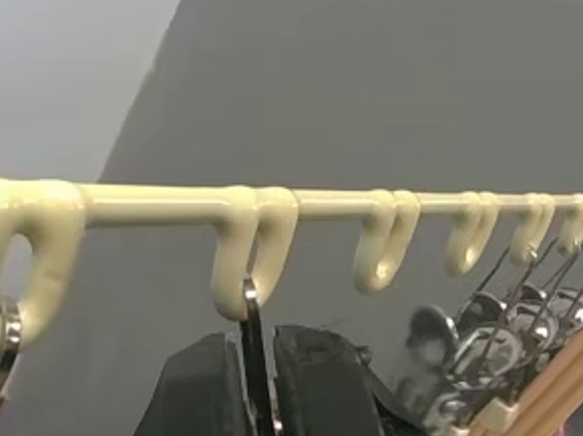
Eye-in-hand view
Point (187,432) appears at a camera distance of 7.6 centimetres.
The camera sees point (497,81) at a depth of 73.6 centimetres.
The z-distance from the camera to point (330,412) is 7.7 centimetres.
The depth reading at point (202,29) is 93.5 centimetres.
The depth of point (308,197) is 12.1 centimetres.
